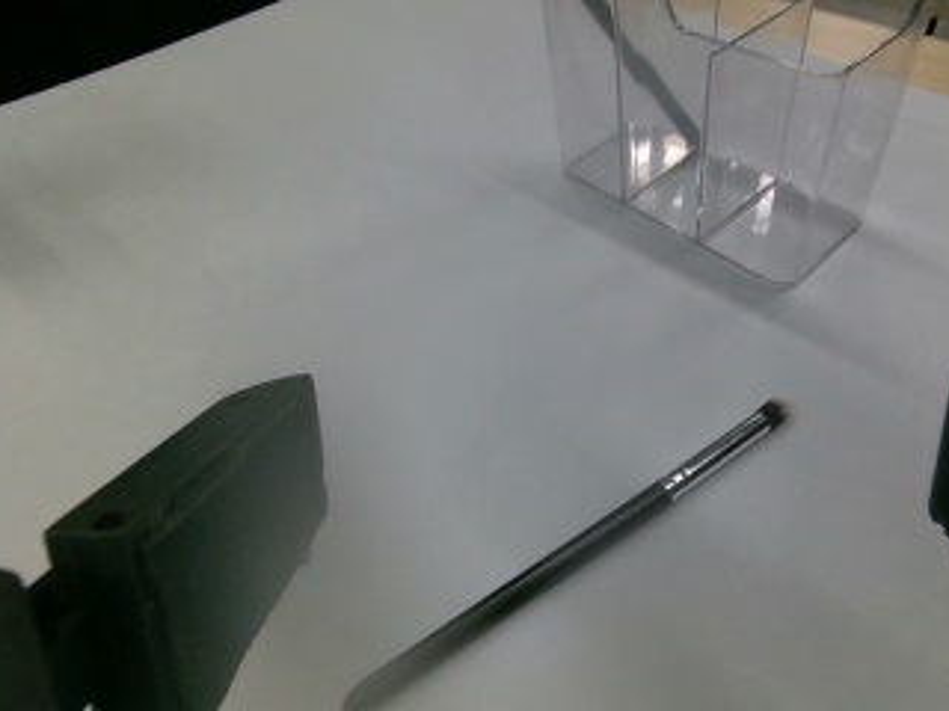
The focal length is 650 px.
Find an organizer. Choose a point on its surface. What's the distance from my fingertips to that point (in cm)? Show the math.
Where the fingertips would meet: at (619, 392), depth ≈ 11.2 cm
Organizer: at (728, 96), depth ≈ 20.6 cm
Ahead = object depth - fingertip depth = 20.6 - 11.2 = 9.4 cm
Right of the fingertips ≈ 4.2 cm
Down from the fingertips ≈ -8.9 cm
Straight-line distance = √(ahead² + right² + down²) = √(9.4² + 4.2² + (-8.9)²) = 13.6 cm
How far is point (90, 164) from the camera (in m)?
0.354
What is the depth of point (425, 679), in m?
0.166
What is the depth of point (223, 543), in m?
0.061
